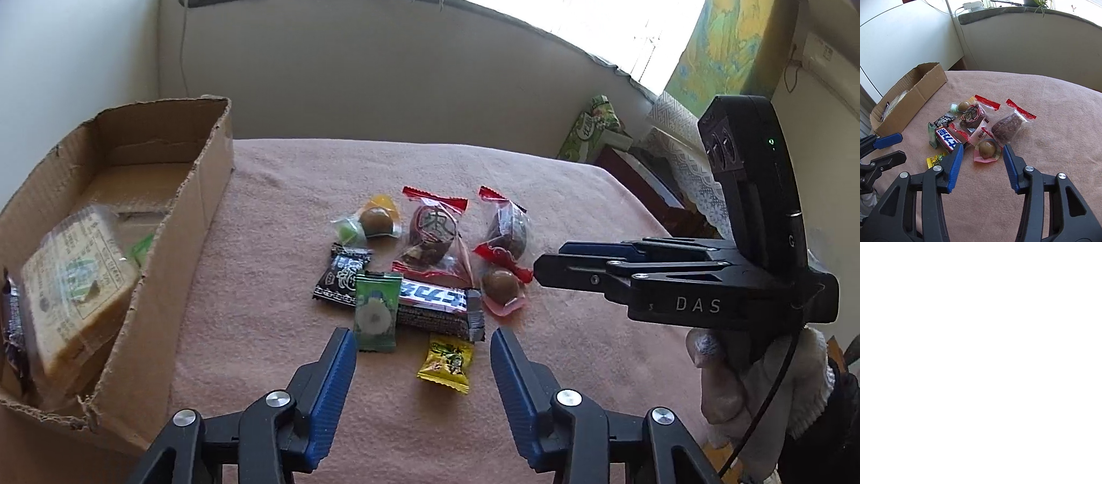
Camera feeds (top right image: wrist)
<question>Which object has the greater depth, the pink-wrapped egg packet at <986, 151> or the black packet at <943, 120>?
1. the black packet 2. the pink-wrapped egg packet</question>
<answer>1</answer>
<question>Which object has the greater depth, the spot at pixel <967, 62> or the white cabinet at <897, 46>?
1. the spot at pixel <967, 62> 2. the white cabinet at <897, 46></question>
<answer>1</answer>
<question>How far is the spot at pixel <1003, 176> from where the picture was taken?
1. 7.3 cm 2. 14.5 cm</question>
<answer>2</answer>
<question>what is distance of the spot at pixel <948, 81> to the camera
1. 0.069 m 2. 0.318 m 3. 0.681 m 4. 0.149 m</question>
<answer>2</answer>
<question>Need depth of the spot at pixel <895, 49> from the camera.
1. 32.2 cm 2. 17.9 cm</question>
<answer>1</answer>
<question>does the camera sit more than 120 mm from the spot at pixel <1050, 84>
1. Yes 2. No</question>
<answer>1</answer>
